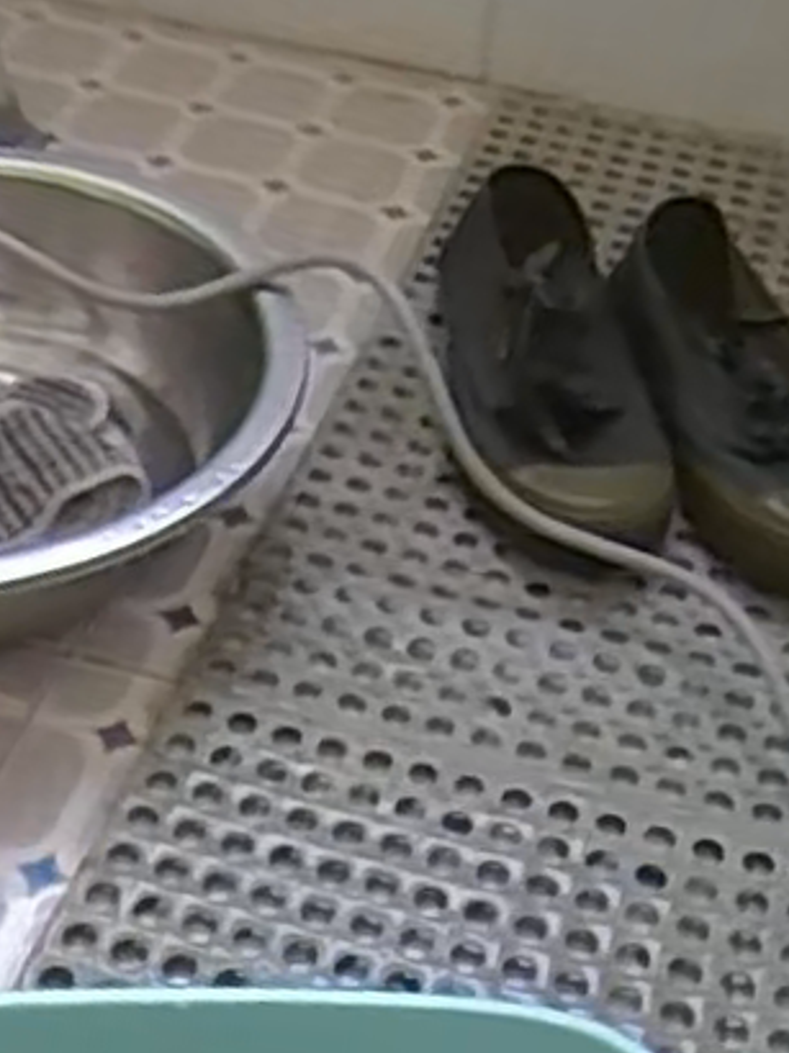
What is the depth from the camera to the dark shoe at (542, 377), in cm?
85.6
